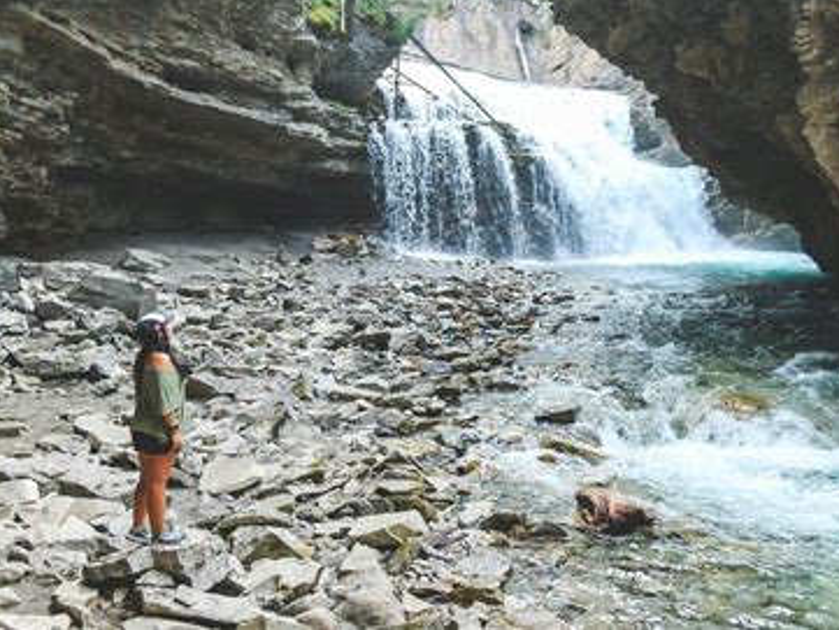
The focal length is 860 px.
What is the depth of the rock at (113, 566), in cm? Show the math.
Edges: (82, 579), (153, 558)
True size ~ 36.1 cm
Size in the image = sqrt((153 - 82)**2 + (579 - 558)**2) = 74 px
Distance from the camera = focal length * true size / size in the image = 860 * 36.1 / 74 = 419.5 cm
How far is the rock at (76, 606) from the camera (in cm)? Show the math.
Edges: (81, 584), (81, 629)
True size ~ 21.9 cm
Size in the image = 629 - 584 = 45 px
Distance from the camera = focal length * true size / size in the image = 860 * 21.9 / 45 = 418.5 cm
